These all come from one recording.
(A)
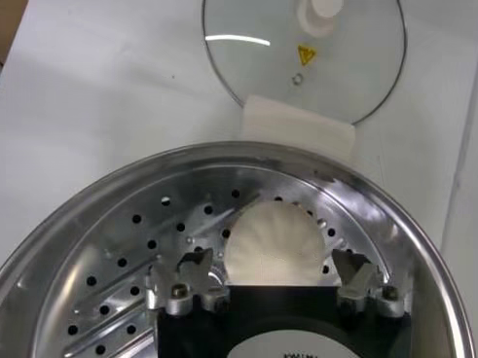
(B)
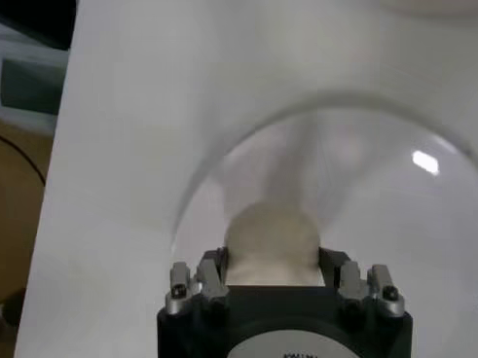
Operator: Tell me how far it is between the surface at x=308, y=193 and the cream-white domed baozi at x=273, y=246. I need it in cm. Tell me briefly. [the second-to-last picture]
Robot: Around 4.9 centimeters, point to point.
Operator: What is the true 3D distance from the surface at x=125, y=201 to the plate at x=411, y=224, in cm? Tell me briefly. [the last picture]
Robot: Straight line: 27.6 centimeters.
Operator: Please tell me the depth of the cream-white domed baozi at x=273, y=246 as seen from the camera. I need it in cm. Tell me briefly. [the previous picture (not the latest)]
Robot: About 23.1 centimeters from the camera.
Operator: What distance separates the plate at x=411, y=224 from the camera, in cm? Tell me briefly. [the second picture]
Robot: Looks like 29.6 centimeters.
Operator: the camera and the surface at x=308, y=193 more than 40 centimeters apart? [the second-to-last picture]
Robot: No.
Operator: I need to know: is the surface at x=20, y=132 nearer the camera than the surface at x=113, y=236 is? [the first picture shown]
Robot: No.
